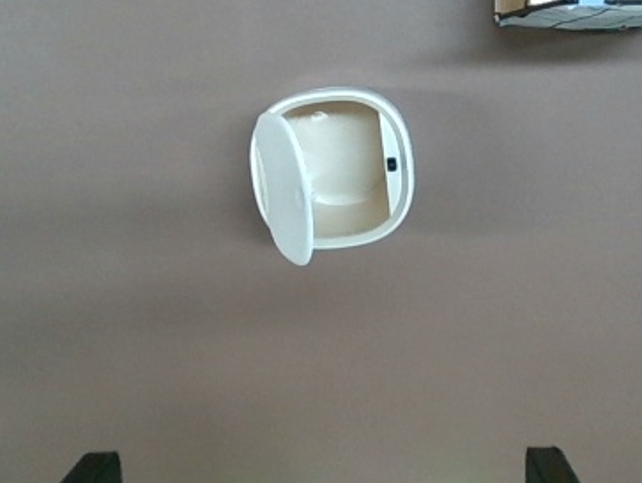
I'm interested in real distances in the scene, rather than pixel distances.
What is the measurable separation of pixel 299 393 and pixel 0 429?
13.61 inches

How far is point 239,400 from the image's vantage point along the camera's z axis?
77.9 centimetres

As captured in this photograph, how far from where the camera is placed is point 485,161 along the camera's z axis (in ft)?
2.261

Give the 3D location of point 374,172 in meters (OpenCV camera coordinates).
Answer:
(0.045, -0.058, 0.570)

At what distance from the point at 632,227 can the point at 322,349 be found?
355mm

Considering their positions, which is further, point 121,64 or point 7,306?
point 7,306

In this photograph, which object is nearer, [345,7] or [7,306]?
[345,7]

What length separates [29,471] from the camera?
82.4 cm

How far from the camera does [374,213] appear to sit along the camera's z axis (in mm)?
576

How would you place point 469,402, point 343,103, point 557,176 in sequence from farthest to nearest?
1. point 469,402
2. point 557,176
3. point 343,103

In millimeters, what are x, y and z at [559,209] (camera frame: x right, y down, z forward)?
(250, -33, 694)

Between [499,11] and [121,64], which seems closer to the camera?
[499,11]

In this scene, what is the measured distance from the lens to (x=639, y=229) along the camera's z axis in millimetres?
692

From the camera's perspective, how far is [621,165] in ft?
2.222

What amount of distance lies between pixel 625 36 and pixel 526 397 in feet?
1.305

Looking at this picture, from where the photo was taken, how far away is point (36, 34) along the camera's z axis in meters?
0.697

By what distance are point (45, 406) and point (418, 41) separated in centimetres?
57.5

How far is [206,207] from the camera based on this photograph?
2.384 feet

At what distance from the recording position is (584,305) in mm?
717

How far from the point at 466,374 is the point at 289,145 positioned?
0.356 m

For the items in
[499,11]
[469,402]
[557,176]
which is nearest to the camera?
[499,11]

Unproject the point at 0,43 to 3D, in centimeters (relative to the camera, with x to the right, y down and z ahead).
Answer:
(-32.3, -20.1, 70.2)

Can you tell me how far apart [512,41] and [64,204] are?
0.493 m
